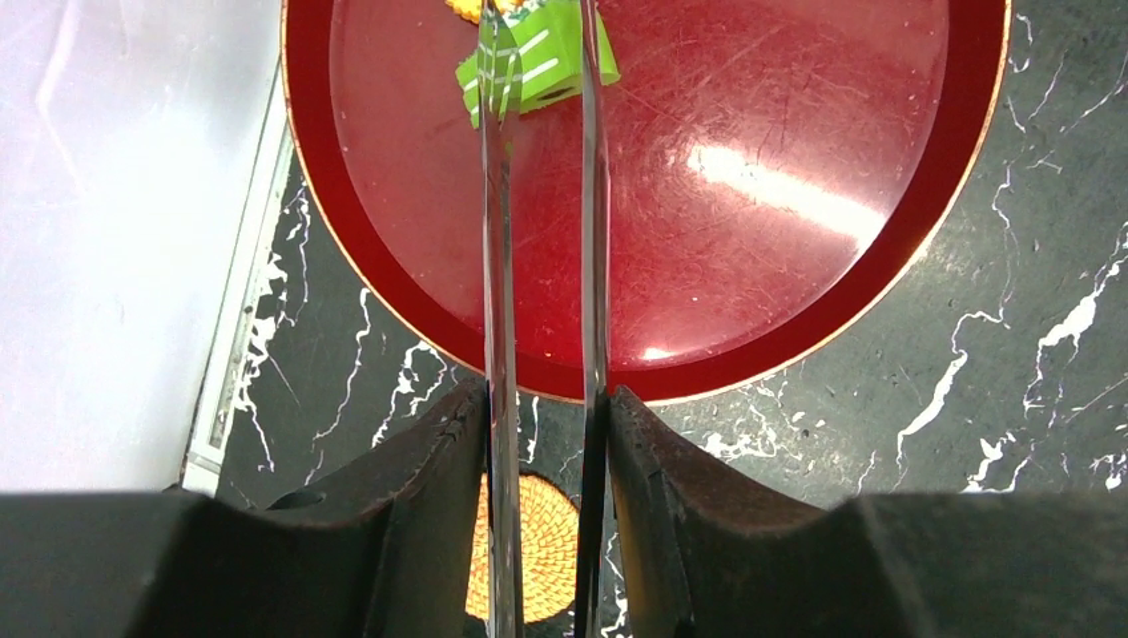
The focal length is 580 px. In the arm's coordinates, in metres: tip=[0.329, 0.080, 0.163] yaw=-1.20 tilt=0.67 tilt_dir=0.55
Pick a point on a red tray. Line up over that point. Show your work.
Red tray: at (801, 109)
Where the gripper would land: (589, 298)
Offset right in the image: about 0.094 m
Offset up in the image: about 0.089 m
Image right, in the arm's axes = (cos(yaw), sin(yaw)) = (cos(-1.20), sin(-1.20)) = (0.362, -0.932)
Image up, in the arm's axes = (-sin(yaw), cos(yaw)) = (0.932, 0.362)
Move = offset right * image right + offset up * image up = 0.094 * (0.362, -0.932) + 0.089 * (0.932, 0.362) = (0.117, -0.055) m
Target = tip + move = (0.329, 0.080) + (0.117, -0.055) = (0.446, 0.025) m
Length of the move = sqrt(0.117^2 + (-0.055)^2) = 0.129 m
Lined up before the move (within 0.02 m)? 0.129 >= 0.02, so no
